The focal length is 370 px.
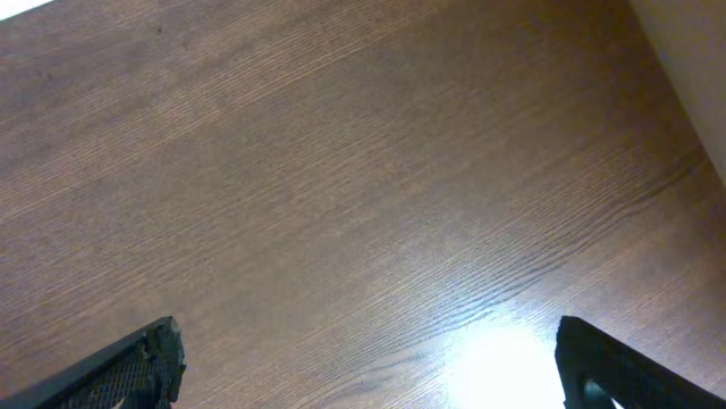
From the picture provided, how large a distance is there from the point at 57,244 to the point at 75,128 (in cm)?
9.5

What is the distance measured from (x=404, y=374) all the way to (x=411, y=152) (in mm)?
198

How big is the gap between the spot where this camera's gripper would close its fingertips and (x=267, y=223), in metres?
0.23

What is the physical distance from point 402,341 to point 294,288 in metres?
0.11

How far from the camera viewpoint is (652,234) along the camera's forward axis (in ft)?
1.20

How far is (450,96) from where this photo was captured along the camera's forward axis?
344 millimetres

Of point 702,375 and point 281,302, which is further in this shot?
point 702,375

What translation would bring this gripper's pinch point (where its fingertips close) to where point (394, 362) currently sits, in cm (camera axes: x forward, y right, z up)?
(22.9, 3.1, -10.6)

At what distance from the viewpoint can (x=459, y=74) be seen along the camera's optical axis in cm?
34.7

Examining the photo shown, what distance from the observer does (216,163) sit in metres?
0.31

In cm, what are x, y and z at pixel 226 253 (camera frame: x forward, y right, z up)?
(30.9, -11.2, -4.3)

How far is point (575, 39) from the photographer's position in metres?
0.37

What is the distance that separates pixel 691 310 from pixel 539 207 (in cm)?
19.5

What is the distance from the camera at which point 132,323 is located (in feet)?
0.97

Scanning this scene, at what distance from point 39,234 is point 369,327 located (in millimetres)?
279

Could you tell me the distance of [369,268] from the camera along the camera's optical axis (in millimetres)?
325

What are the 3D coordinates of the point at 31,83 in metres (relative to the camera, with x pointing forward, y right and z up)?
(0.295, -0.266, 0.097)

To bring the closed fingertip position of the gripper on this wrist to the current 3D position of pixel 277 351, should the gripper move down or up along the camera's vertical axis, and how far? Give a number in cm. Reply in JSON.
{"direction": "down", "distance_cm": 9.1}

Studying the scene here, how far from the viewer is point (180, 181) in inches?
12.10

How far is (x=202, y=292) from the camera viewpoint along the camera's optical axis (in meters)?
0.30

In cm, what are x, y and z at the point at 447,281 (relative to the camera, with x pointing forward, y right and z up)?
(33.4, 8.0, -7.1)

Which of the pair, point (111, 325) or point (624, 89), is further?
point (624, 89)

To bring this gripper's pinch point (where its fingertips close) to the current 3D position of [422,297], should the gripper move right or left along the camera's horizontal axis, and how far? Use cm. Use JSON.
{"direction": "right", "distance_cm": 5.7}

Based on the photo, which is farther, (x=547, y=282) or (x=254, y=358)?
(x=547, y=282)

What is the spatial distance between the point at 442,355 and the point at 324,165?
0.656 feet
